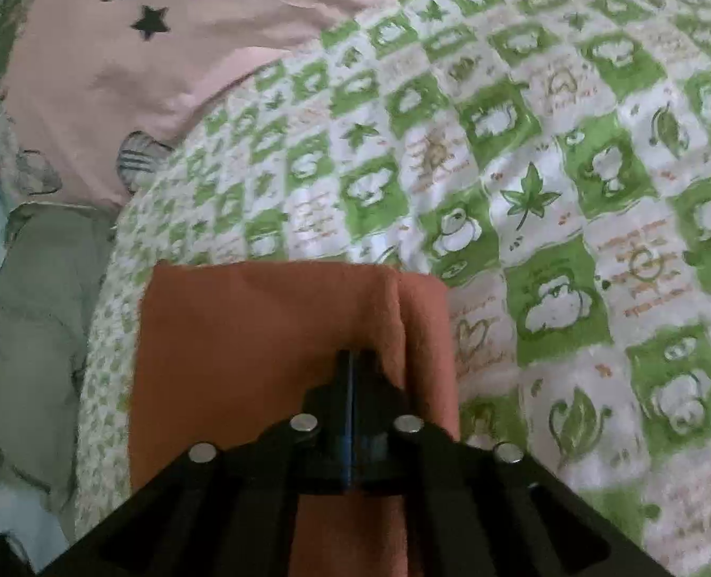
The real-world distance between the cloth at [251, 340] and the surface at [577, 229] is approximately 0.16 m.
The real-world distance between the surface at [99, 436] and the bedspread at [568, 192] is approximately 0.53 m.
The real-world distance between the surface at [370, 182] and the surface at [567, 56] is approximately 0.14 m.
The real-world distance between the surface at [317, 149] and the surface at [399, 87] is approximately 0.07 m.
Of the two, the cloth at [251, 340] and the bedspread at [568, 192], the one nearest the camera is the bedspread.
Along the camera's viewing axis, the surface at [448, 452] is 0.07 m out.
